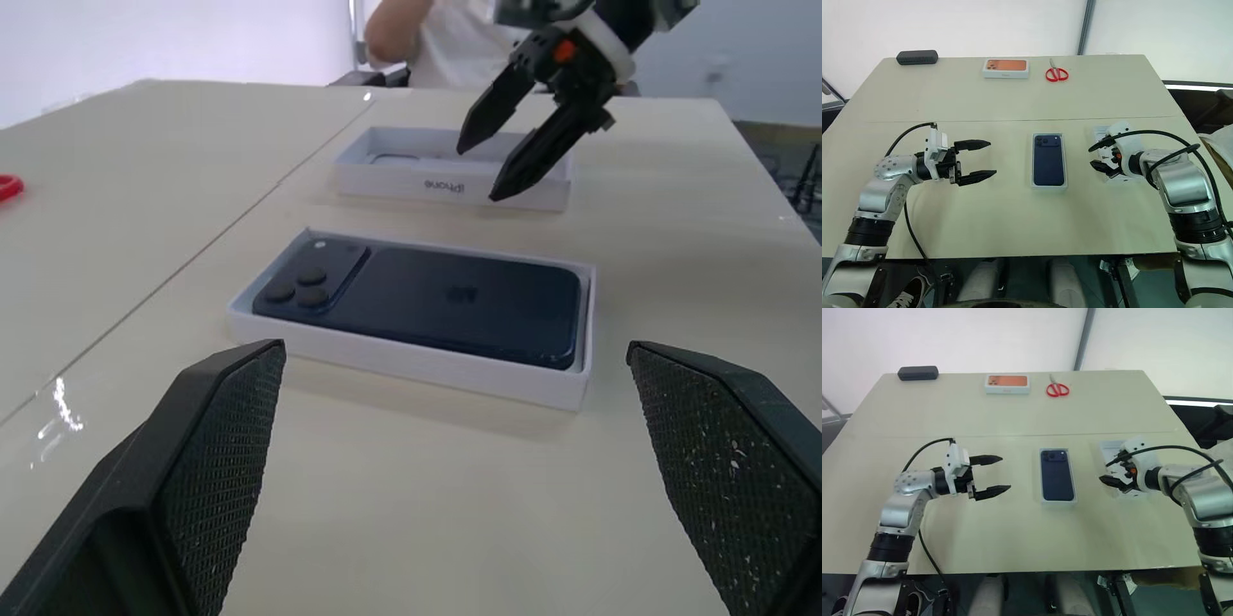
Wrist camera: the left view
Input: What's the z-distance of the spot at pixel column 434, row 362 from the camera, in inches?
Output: approximately 9 in
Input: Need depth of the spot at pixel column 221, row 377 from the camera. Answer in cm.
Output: approximately 8 cm
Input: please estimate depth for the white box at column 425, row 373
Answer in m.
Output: approximately 0.23 m
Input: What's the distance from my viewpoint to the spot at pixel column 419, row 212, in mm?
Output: approximately 373 mm
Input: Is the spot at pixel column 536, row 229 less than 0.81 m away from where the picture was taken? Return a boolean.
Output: true
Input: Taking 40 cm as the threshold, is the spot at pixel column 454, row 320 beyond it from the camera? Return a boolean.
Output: false
